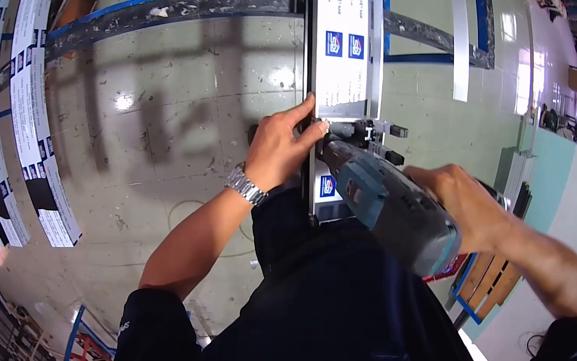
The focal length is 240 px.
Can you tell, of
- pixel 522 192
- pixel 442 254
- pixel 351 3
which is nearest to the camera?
pixel 442 254

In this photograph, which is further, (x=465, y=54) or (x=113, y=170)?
(x=113, y=170)

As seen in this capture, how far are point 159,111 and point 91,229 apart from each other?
90.1 centimetres

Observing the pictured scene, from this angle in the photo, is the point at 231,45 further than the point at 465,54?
Yes

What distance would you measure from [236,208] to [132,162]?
1165 millimetres

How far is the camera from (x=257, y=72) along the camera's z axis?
3.569 ft

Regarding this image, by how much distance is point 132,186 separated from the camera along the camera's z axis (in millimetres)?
1168

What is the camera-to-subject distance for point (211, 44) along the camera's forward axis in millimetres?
964

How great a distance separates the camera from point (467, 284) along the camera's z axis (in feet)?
7.053

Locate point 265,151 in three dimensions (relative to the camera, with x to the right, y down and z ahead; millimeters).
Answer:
(-28, -35, 288)

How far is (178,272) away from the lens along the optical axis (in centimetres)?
27.0

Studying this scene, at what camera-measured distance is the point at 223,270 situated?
61.12 inches

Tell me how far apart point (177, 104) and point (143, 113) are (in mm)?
193

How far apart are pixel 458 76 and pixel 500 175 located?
240.9 centimetres

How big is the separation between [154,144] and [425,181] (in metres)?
1.250

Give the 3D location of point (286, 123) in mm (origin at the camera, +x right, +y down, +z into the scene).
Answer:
(-3, -71, 292)

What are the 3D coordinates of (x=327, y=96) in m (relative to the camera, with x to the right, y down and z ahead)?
(0.062, -0.136, 0.365)

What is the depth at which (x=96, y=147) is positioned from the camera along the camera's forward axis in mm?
1006

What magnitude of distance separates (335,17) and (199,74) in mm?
903

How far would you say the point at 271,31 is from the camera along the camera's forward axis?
994mm

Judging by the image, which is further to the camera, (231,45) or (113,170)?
(113,170)

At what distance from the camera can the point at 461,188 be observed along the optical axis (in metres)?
0.178

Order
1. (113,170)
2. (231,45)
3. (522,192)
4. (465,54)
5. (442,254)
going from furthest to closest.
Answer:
(522,192) → (113,170) → (231,45) → (465,54) → (442,254)
